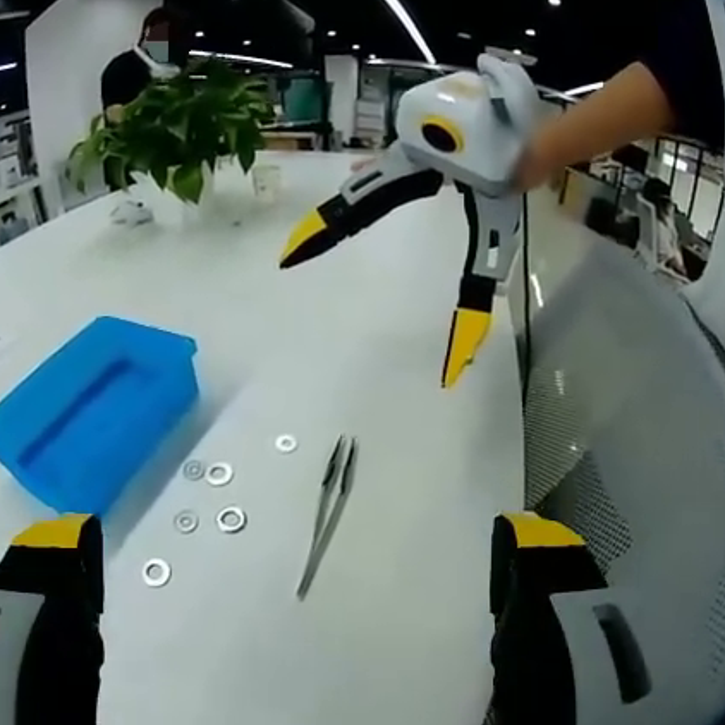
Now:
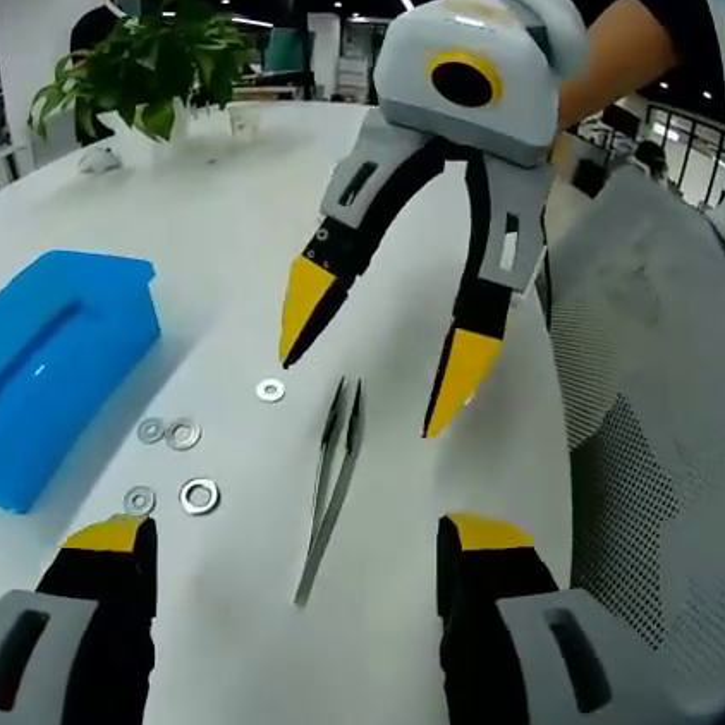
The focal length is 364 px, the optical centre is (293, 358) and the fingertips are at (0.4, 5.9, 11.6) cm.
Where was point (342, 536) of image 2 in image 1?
[334, 551]
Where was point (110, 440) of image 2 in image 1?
[161, 476]
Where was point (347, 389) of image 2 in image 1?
[344, 445]
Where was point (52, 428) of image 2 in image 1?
[117, 465]
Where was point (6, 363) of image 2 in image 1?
[66, 405]
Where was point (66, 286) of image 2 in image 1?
[117, 347]
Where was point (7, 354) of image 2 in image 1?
[68, 399]
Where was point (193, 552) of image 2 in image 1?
[224, 559]
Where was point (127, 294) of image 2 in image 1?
[173, 363]
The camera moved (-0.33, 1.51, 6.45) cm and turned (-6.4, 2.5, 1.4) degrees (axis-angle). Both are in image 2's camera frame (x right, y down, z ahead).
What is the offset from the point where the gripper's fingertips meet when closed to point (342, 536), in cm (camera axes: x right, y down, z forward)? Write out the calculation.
Match in image 1: (334, 551)
Lens distortion: too large to triangulate
Estimated depth: about 14.4 cm
Right of the camera: about 2.1 cm
Down from the camera: about 7.8 cm
Offset = (right, down, depth) - fingertips = (2.1, 7.8, 14.4) - (0.4, 5.9, 11.6) = (1.7, 1.9, 2.8) cm
Between the fingers? no
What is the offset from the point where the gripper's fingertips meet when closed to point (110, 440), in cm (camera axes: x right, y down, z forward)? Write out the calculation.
Match in image 1: (161, 476)
Lens distortion: too large to triangulate
Estimated depth: about 17.8 cm
Right of the camera: about -10.0 cm
Down from the camera: about 4.5 cm
Offset = (right, down, depth) - fingertips = (-10.0, 4.5, 17.8) - (0.4, 5.9, 11.6) = (-10.4, -1.4, 6.2) cm
Between the fingers? no
